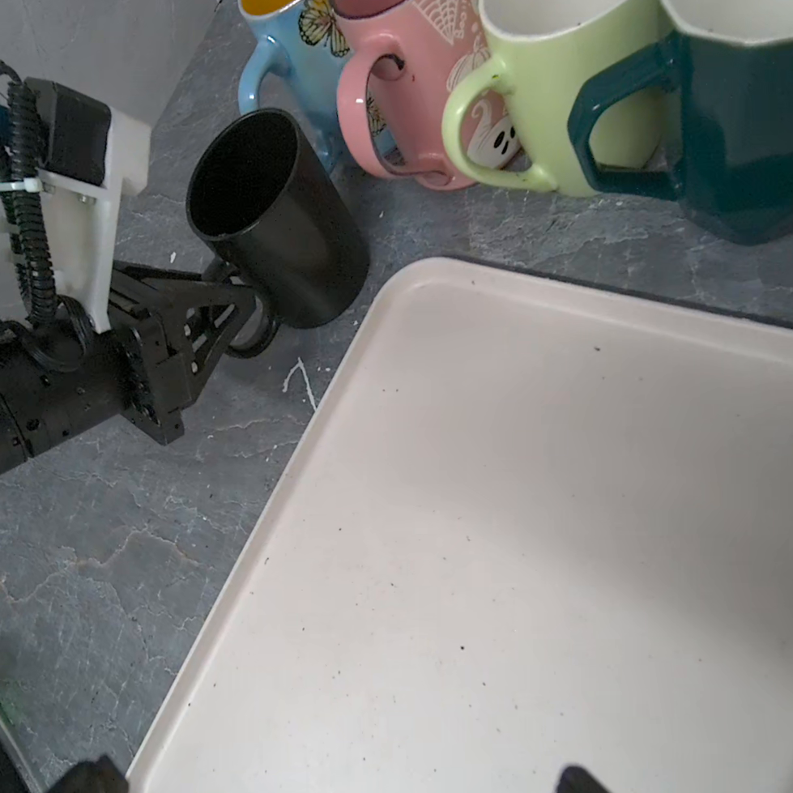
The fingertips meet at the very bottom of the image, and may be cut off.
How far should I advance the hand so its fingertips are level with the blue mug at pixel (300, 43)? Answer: Roughly 33 centimetres.
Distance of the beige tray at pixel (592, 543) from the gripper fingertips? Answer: Roughly 20 centimetres.
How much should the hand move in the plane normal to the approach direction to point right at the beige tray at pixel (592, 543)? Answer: 13 centimetres to the right, 5 centimetres down.
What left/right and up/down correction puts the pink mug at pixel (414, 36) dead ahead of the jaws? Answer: 5 centimetres to the right, 15 centimetres up.
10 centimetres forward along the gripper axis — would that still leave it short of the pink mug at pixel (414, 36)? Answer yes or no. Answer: Yes.
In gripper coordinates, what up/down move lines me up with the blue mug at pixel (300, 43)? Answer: 16 centimetres up.
